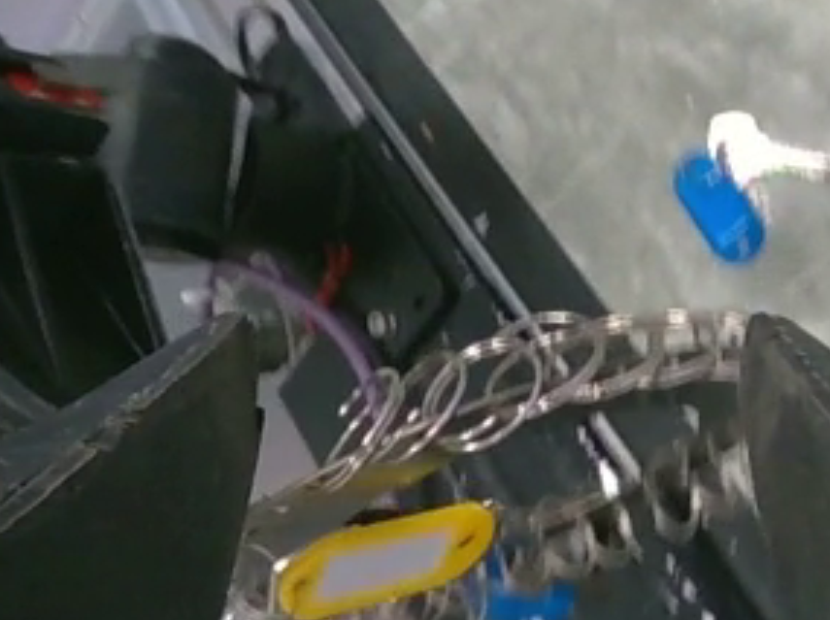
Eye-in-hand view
If the yellow key at (394, 557) were moved slightly rightward in the frame, would it get farther from the blue key at (726, 219) in the image?
a) yes b) no
b
In a depth map where nearer surfaces are rendered brighter, which of the blue key at (726, 219) or the yellow key at (394, 557) would appear darker?
a) the blue key b) the yellow key
a
Quick one: tapping the blue key at (726, 219) to move it nearer the yellow key at (394, 557). right or left side, as seen in the image?
a) left b) right
b
